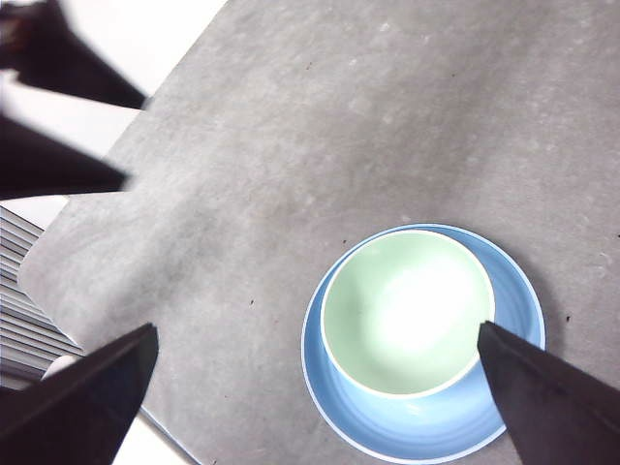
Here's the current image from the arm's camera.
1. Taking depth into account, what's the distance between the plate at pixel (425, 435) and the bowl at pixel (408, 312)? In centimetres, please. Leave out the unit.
10.0
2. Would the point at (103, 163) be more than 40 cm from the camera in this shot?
No.
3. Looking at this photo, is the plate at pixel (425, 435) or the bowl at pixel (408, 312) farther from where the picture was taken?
bowl
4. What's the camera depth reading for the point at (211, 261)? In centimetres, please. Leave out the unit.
53.1
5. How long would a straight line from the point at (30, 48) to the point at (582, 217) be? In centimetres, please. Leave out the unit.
39.9
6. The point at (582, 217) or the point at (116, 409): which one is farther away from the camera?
point at (582, 217)
